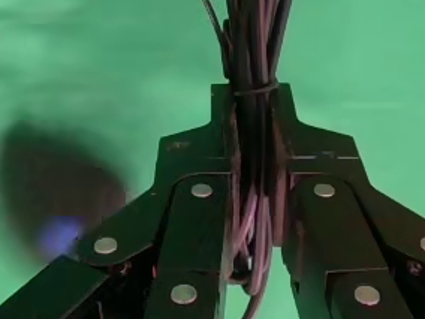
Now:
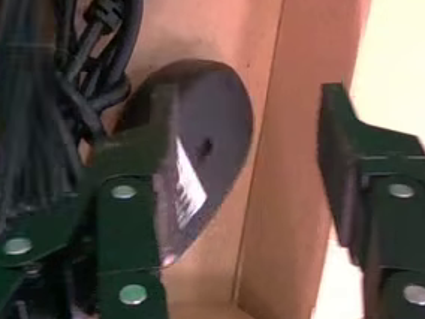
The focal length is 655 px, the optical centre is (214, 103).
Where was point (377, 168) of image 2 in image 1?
on the gripper
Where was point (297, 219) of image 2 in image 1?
out of view
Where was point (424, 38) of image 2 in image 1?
out of view
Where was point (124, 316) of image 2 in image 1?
on the gripper
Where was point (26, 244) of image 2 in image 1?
on the gripper
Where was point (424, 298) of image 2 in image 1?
on the gripper
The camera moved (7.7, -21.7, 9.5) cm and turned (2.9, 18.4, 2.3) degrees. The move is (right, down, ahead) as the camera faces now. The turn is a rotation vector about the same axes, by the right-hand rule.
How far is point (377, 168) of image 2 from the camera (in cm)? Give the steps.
Match in image 1: it moves with the camera, so can't triangulate
Depth ≈ 12.1 cm
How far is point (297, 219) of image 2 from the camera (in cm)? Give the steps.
Match in image 1: out of view, so can't triangulate
Depth ≈ 30.4 cm
